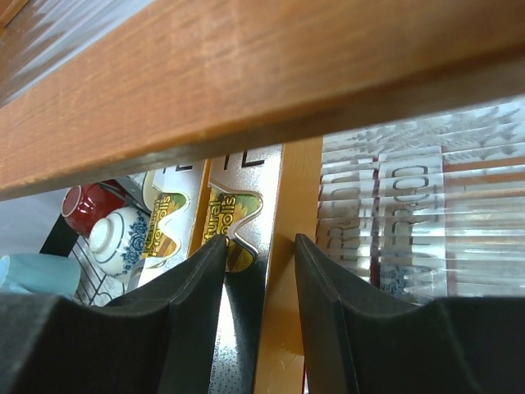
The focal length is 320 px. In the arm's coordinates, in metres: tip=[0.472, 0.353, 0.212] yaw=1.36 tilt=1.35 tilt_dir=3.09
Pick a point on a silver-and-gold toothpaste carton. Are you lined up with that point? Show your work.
Silver-and-gold toothpaste carton: pixel (246, 209)
Going straight down, the gripper lands at: (259, 242)
Gap right in the image ~ 0.000 m
Gap up in the image ~ 0.012 m
Image right, in the arm's axes = (cos(yaw), sin(yaw)) = (cos(1.36), sin(1.36)) = (0.209, 0.978)
Image up, in the arm's axes = (-sin(yaw), cos(yaw)) = (-0.978, 0.209)
Move = gap right * image right + gap up * image up = 0.000 * (0.209, 0.978) + 0.012 * (-0.978, 0.209) = (-0.012, 0.003) m
New position = tip + move = (0.472, 0.353) + (-0.012, 0.003) = (0.460, 0.356) m
Distance to move = sqrt((-0.012)**2 + 0.003**2) = 0.012 m
Lined up (within 0.02 m)? 0.012 < 0.02, so yes
